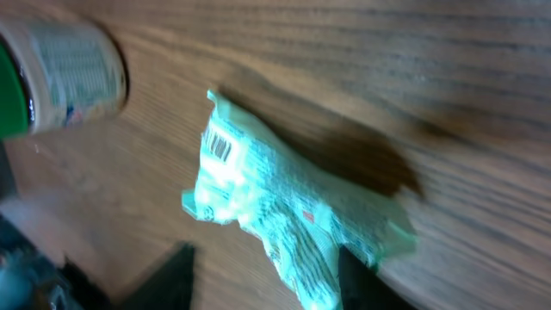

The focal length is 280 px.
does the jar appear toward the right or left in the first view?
left

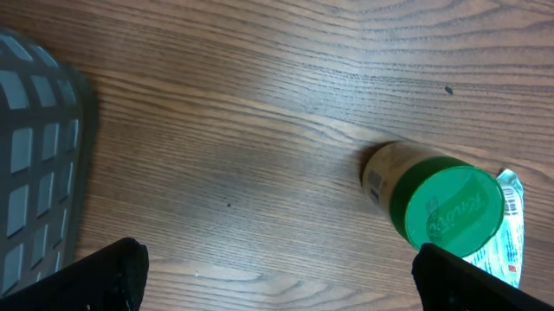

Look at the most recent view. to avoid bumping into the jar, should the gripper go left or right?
left

